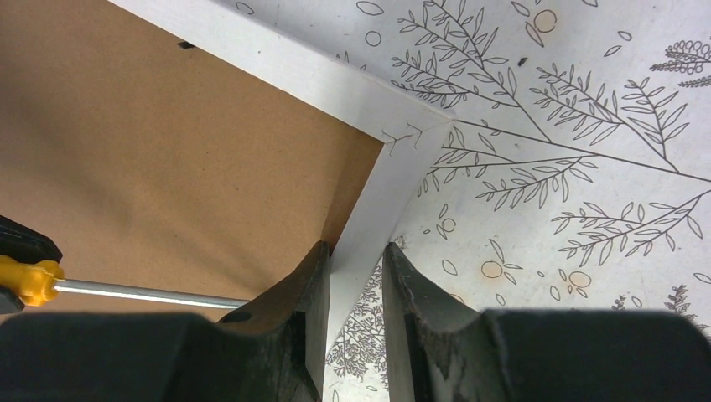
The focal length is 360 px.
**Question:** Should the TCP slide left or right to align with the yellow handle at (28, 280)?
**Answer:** Left

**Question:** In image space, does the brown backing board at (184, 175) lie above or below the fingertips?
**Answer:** Above

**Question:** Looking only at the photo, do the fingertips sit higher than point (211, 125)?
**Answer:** No

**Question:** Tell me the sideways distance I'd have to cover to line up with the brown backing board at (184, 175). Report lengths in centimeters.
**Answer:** 7.7 cm left

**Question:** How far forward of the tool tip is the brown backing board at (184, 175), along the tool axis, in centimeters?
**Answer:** ~3.2 cm

